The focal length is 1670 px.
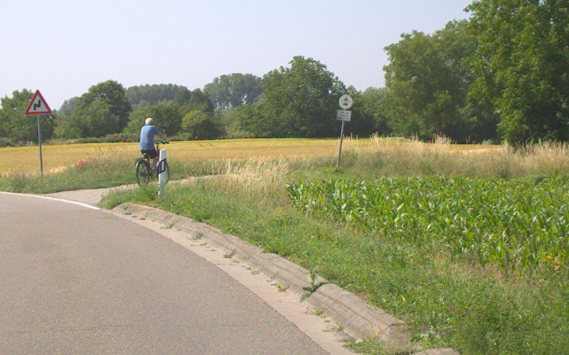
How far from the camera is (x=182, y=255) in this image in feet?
64.6

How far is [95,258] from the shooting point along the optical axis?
752 inches

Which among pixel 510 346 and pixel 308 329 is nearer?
pixel 510 346

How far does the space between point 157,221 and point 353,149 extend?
80.5ft

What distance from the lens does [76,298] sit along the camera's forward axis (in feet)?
48.3

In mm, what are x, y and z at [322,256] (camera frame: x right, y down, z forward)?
(391, 817, 17389)

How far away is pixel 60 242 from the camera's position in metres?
22.0

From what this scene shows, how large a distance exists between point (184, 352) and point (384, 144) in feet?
134

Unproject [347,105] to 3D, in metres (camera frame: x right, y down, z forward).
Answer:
(1.86, -2.11, 48.99)

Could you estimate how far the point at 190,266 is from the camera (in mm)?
18031

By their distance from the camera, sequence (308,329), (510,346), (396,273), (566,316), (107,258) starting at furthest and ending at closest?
(107,258) > (396,273) > (308,329) > (566,316) > (510,346)

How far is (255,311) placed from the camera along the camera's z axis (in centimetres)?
1355

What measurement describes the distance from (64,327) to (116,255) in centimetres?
737

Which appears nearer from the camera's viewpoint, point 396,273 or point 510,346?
point 510,346

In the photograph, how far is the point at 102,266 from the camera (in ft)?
59.9

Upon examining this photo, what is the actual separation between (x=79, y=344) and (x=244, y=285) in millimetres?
4553

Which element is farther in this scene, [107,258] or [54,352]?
[107,258]

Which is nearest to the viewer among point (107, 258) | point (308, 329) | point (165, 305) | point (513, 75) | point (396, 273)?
point (308, 329)

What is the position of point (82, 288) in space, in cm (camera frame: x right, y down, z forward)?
(-190, 104, 1570)

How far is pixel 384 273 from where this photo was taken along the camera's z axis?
15.0 meters

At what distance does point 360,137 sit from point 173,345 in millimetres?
39928

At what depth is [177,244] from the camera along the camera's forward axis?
2143 cm

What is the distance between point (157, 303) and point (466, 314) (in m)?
3.64
